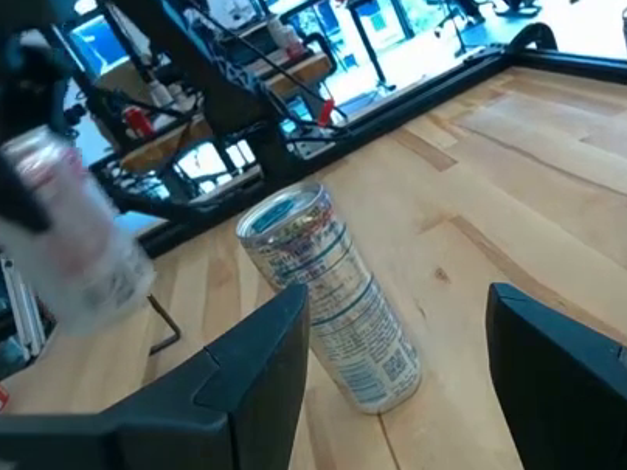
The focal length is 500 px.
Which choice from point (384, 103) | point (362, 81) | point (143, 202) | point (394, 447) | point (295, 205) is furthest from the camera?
point (362, 81)

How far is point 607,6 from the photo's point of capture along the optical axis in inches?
119.04

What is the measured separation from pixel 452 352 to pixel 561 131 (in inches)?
11.40

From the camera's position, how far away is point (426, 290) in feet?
1.243

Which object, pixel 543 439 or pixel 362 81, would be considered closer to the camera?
pixel 543 439

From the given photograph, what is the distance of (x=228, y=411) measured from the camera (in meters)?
0.060

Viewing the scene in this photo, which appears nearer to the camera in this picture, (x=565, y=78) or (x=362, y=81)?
(x=565, y=78)

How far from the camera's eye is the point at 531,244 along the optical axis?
0.360m

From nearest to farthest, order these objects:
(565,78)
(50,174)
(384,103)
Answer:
(50,174), (565,78), (384,103)

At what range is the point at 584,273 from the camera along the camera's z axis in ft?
1.021

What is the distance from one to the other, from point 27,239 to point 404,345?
0.726ft

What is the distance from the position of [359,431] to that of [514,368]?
23.2 centimetres

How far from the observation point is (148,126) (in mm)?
1861

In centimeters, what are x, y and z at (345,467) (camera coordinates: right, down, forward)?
(1.8, 13.0, 28.4)

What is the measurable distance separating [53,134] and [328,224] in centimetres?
20.0

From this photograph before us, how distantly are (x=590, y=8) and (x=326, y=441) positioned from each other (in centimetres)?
368.9

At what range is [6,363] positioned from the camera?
62.7 centimetres

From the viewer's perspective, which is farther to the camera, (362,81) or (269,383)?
(362,81)

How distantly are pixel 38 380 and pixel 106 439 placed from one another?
49.5cm

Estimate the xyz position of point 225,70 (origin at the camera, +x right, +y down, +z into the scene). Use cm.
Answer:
(-10.5, -20.0, 62.3)

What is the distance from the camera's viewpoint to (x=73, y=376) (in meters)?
0.439

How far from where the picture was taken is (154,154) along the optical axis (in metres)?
1.686

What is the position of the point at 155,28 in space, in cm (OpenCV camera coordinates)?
(-16.8, -22.2, 55.7)
